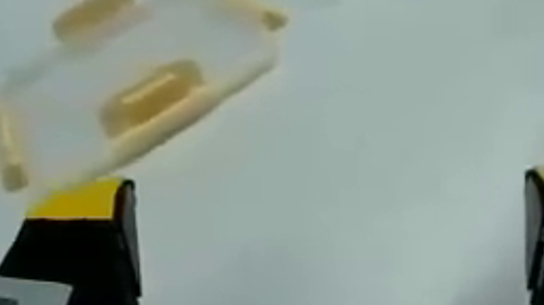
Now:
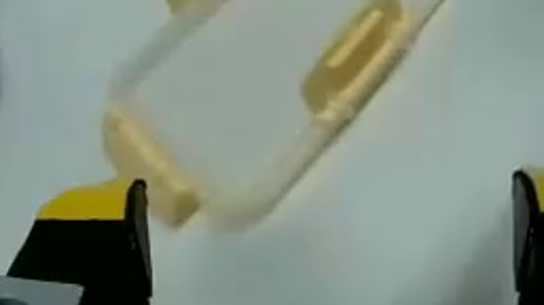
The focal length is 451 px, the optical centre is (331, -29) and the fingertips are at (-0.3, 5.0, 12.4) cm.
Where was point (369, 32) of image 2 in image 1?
[160, 88]
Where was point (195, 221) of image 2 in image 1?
[23, 192]
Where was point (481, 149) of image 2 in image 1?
[230, 199]
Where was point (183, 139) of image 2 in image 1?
[36, 135]
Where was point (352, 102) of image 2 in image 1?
[146, 138]
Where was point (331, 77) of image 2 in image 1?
[127, 113]
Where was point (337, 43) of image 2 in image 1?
[134, 89]
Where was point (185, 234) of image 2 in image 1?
[15, 197]
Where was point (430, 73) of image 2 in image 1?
[224, 130]
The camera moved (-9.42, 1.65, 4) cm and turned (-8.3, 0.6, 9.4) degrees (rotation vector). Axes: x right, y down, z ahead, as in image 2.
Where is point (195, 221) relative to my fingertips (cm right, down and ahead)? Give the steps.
Same point in image 1: (23, 192)
Lens distortion: too large to triangulate
Estimated depth ~ 15.9 cm
Right of the camera ~ -5.6 cm
Down from the camera ~ 10.3 cm
From the fingertips = (right, down, depth) - fingertips = (-5.6, 10.3, 15.9) - (-0.3, 5.0, 12.4) = (-5.3, 5.3, 3.5) cm
Between the fingers? no
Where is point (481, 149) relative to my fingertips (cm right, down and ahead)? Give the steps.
Same point in image 1: (230, 199)
Lens distortion: too large to triangulate
Estimated depth ~ 16.3 cm
Right of the camera ~ 6.0 cm
Down from the camera ~ 7.1 cm
From the fingertips = (right, down, depth) - fingertips = (6.0, 7.1, 16.3) - (-0.3, 5.0, 12.4) = (6.3, 2.1, 3.9) cm
Between the fingers? no
